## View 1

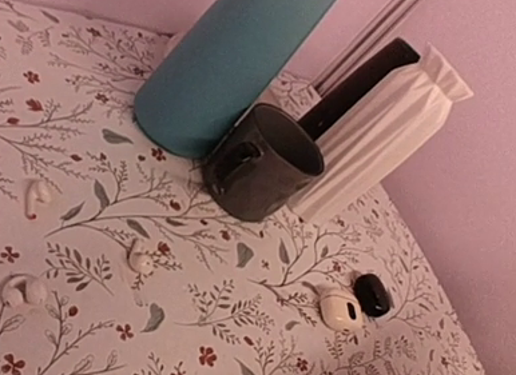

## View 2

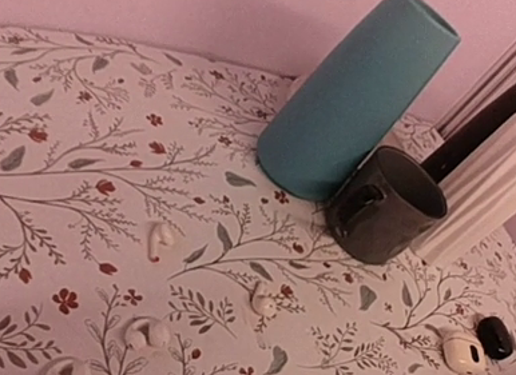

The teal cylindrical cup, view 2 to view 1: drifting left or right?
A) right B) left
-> B
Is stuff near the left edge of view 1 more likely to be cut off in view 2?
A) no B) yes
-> A
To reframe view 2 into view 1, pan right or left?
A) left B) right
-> B
